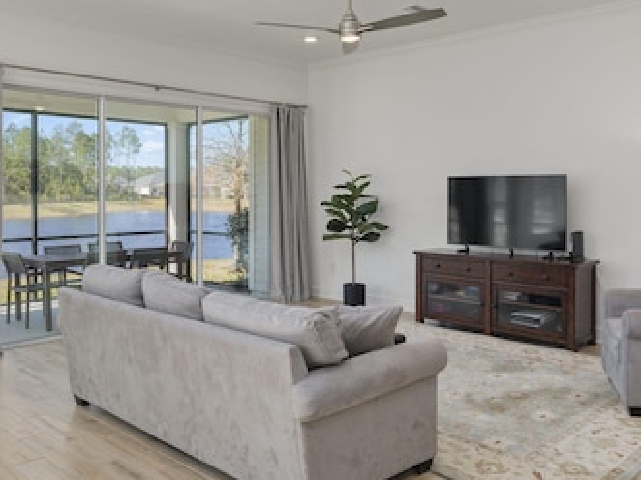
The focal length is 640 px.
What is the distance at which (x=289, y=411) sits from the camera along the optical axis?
2.62 metres

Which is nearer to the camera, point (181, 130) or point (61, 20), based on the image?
point (61, 20)

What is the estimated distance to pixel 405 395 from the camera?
3.03 m

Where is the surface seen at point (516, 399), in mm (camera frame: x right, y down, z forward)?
(1268, 1032, 4289)

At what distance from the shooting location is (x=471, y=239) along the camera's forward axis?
246 inches

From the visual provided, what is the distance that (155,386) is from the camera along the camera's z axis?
3.34 metres

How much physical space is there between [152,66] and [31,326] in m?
2.79

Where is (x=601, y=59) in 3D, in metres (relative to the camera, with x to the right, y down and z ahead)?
(2.49, -1.62, 5.68)

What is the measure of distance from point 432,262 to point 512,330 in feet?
3.25

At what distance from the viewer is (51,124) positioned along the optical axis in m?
5.70

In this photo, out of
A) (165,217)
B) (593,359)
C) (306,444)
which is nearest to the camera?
(306,444)

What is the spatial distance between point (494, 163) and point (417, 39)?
1558mm

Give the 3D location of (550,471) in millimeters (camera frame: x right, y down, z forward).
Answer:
(1122, 1124, 3250)

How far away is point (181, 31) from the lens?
614cm

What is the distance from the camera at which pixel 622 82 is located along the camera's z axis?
18.3 ft

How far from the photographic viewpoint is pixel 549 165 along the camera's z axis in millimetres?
6070

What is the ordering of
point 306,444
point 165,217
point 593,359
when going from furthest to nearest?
1. point 165,217
2. point 593,359
3. point 306,444

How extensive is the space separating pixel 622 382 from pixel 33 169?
4904 millimetres

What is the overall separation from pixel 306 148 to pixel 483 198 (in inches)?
104

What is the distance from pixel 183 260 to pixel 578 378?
4.07m

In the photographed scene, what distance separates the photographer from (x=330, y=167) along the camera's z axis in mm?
7889

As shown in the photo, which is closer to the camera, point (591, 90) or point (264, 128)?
point (591, 90)

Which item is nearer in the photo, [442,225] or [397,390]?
[397,390]
